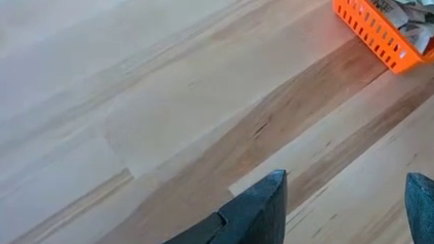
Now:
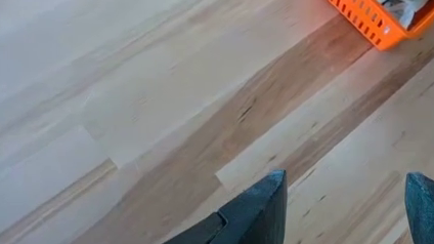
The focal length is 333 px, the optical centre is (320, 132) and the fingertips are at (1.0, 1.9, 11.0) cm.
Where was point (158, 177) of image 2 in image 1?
[173, 189]
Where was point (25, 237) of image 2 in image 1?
[42, 241]
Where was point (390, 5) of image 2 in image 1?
[406, 30]
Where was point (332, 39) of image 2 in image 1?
[348, 60]
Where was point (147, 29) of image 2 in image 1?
[171, 43]
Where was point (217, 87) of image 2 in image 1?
[235, 103]
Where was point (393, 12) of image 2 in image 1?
[409, 37]
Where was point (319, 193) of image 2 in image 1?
[330, 211]
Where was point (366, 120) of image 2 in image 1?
[380, 141]
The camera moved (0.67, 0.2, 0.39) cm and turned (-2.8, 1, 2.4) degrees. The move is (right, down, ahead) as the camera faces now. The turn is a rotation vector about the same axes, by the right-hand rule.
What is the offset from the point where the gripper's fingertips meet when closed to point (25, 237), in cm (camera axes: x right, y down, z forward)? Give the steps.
In image 1: (42, 241)
Lens distortion: small
With the camera's turn undone = (42, 241) rotated by (2.8, -1, -2.4) degrees = (41, 236)
Shift in x = 41 - 25 = 16 px
Pixels from centre = 41 - 320 = -279 px
Depth = (focal length * move right - pixels from centre * move ahead) / shift = (333 * 0.67 - (-279) * 0.39) / 16 = (223.11 - (-108.81)) / 16 = 331.92 / 16 = 20.7 cm
Right of the camera ~ -18.7 cm
Down from the camera ~ 6.6 cm
From the fingertips = (right, down, depth) - fingertips = (-18.7, 6.6, 20.7) - (1.0, 1.9, 11.0) = (-19.7, 4.7, 9.7) cm
Would closing now pinch that exact spot? no
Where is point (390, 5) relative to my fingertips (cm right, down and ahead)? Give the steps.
In image 1: (406, 30)
Lens distortion: small
With the camera's turn undone = (406, 30) rotated by (2.8, -1, -2.4) degrees = (396, 9)
Shift in x = 396 - 390 = 6 px, too small to triangulate
Depth by eye ~ 28.8 cm
Right of the camera = (x - centre x) * depth / focal length = (390 - 320) * 28.8 / 333 = 6.1 cm
Down from the camera = (y - centre y) * depth / focal length = (5 - 132) * 28.8 / 333 = -11.0 cm
From the fingertips = (right, down, depth) - fingertips = (6.1, -11.0, 28.8) - (1.0, 1.9, 11.0) = (5.1, -12.9, 17.8) cm
Would closing now pinch that exact spot? no
